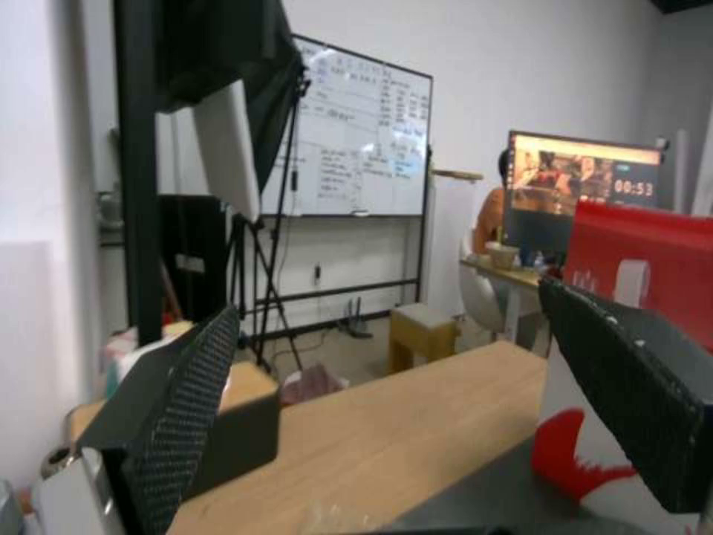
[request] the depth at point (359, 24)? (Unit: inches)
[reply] approximately 103.5 inches
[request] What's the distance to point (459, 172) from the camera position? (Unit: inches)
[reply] approximately 123.3 inches
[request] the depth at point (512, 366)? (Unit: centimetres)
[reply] approximately 81.1 centimetres
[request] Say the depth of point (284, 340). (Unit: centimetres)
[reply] approximately 275.6 centimetres
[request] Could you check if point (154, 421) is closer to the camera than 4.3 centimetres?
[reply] no
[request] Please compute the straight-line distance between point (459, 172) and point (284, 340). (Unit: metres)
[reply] approximately 1.812 metres
